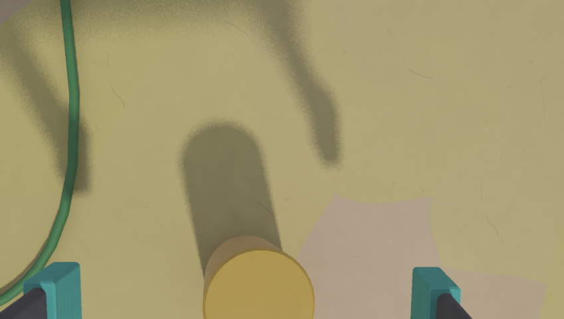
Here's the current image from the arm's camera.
The range from the camera to the cylinder near x=255, y=282 is 5.3 inches.
The Euclidean distance from the point at x=287, y=58 to the cylinder near x=255, y=282 measures 4.0 inches.
The range from the camera to the point at x=209, y=167 is 7.5 inches.
